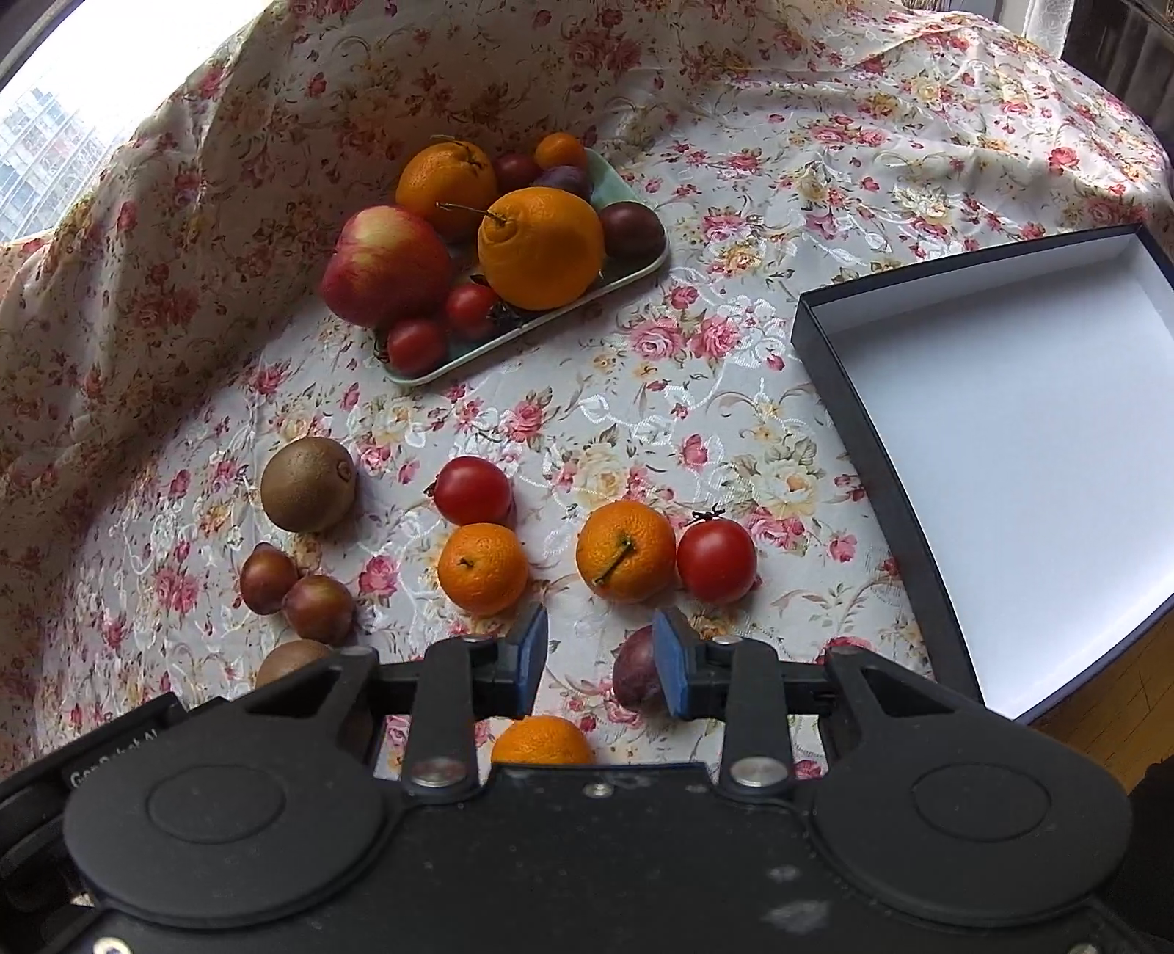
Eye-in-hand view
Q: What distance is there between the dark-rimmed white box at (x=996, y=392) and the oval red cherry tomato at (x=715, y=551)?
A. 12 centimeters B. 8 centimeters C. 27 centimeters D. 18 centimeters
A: D.
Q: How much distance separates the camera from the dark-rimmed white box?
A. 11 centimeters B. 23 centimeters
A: B.
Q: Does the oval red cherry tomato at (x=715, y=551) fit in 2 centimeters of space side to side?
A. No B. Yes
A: A.
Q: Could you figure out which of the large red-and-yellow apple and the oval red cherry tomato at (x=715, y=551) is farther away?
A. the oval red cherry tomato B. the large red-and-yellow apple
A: B.
